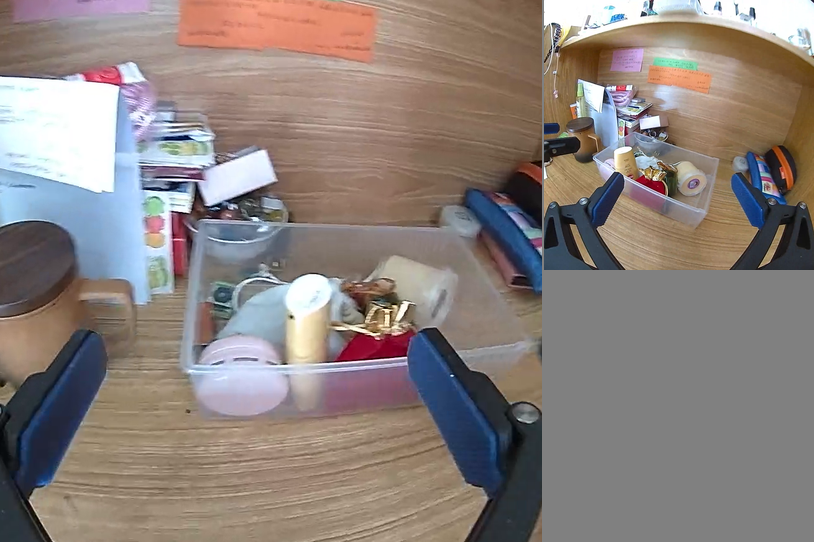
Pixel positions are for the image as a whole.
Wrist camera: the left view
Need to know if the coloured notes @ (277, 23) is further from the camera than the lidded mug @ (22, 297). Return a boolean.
True
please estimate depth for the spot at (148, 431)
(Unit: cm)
25.0 centimetres.
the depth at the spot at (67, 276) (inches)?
8.0 inches.
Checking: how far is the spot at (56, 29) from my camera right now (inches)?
10.9 inches.
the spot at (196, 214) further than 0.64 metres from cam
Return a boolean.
False
